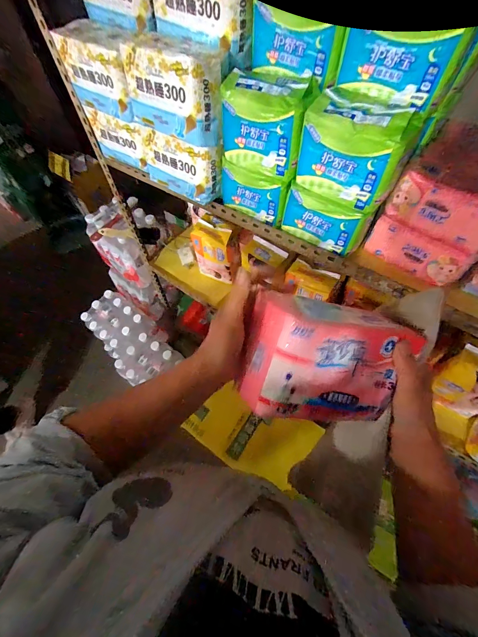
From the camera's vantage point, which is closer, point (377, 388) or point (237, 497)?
point (237, 497)

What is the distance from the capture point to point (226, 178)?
51.8 cm

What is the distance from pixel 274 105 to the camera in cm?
38.8

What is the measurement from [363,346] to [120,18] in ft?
2.203

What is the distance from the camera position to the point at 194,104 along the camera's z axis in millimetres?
419

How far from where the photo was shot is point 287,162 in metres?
0.427

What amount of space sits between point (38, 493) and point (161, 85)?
0.519 metres

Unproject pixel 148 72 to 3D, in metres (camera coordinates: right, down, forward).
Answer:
(-0.134, -0.364, 0.424)

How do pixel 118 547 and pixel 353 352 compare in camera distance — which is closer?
pixel 118 547

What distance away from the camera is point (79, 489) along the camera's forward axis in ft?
0.774

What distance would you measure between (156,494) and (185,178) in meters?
0.496

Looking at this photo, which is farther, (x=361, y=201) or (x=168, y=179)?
(x=168, y=179)

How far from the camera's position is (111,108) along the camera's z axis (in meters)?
0.544

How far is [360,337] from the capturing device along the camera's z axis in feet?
0.889

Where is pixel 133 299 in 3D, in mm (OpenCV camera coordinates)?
(-447, -81, 1216)

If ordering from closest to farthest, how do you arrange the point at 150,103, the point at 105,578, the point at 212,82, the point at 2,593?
1. the point at 2,593
2. the point at 105,578
3. the point at 212,82
4. the point at 150,103

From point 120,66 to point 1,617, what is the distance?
636 mm

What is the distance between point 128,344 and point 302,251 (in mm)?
779

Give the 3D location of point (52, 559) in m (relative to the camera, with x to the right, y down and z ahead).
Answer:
(-0.103, 0.133, 0.158)

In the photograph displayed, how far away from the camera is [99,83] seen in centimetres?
51.1

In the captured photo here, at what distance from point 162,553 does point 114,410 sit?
15.4cm

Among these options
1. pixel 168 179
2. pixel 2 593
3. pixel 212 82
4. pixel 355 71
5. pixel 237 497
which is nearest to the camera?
pixel 2 593

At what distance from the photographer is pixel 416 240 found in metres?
0.435
